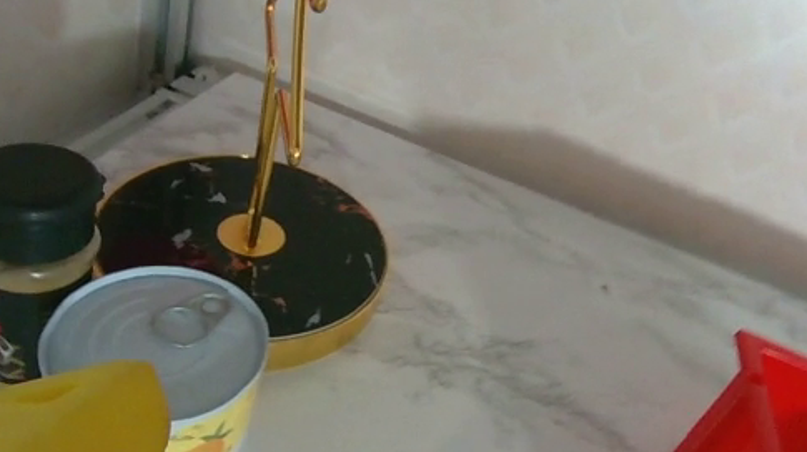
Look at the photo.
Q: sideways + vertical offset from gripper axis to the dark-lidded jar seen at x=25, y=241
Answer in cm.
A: Left 16 cm, then down 5 cm
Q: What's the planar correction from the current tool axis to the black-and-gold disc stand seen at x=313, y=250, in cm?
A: Left 10 cm, then down 13 cm
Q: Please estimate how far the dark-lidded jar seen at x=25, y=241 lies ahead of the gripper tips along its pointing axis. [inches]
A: 4 in
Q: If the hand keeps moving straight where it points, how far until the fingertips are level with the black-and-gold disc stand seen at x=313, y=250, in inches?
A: 9 in
